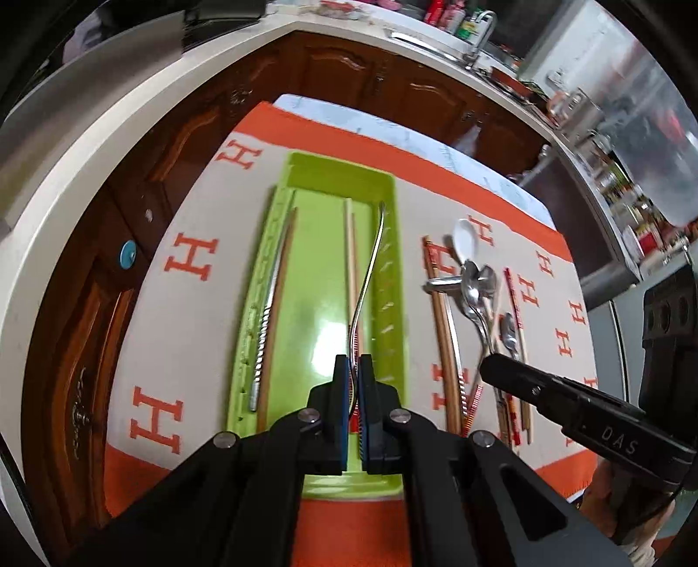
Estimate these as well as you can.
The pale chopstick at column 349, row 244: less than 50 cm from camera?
Yes
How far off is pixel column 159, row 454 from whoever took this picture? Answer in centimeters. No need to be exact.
14 cm
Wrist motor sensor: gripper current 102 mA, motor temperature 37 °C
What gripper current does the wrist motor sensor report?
102 mA
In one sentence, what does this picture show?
A black robot gripper reaches over a green tray holding chopsticks, with more chopsticks and spoons lying beside it on a patterned cloth.
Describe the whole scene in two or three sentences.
In a kitchen with brown wooden cabinets and a pale countertop, a table is covered by a light cloth with orange borders and orange H shapes. A green tray with chopsticks sits on the cloth, and a loose group of spoons and chopsticks lies to its right. Black gripper parts extend into the view from the bottom, and a sink and assorted kitchen items are in the background.
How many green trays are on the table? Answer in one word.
One
